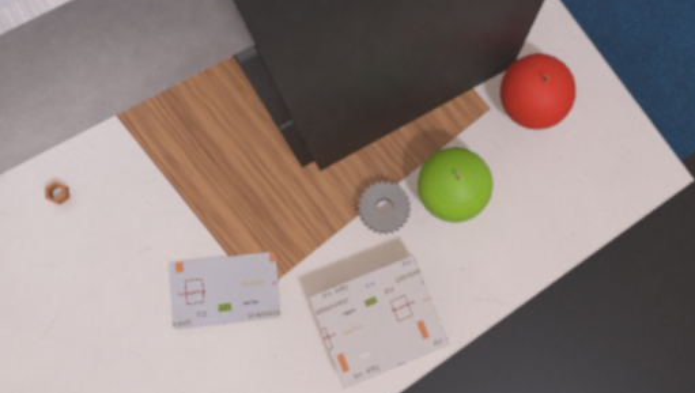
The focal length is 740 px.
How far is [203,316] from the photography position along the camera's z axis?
614 mm

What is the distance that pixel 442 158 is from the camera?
0.575 m

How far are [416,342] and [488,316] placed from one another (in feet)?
0.232

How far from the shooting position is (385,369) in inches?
22.48

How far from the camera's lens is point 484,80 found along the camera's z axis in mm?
628

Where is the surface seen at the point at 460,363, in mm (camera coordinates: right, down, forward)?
(228, 338, 1473)

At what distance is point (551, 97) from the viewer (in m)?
0.572

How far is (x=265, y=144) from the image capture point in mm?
635

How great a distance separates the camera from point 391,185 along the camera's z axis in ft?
1.998

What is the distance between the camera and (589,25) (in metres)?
1.229

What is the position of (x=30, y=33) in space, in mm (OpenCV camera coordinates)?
(-108, -56, 270)

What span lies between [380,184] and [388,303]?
0.325 ft

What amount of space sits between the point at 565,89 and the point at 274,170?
0.248m

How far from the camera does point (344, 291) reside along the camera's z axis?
0.583 m

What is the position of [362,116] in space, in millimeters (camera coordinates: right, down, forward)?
(11, -58, 537)
